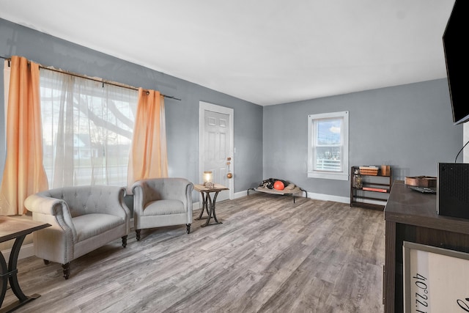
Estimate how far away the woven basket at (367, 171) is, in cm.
439.1
